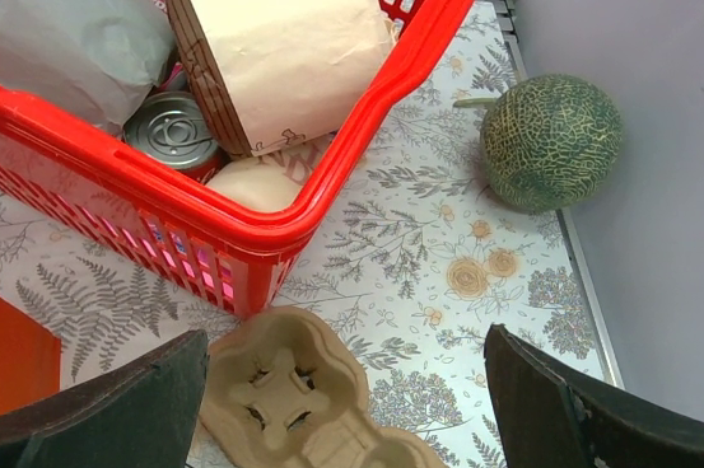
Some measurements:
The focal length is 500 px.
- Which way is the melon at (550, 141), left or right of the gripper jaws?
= right
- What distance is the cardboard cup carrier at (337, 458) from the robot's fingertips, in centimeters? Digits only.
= 19.6
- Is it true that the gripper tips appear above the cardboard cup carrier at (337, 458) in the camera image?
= yes
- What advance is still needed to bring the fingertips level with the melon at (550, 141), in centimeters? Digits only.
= 26.2
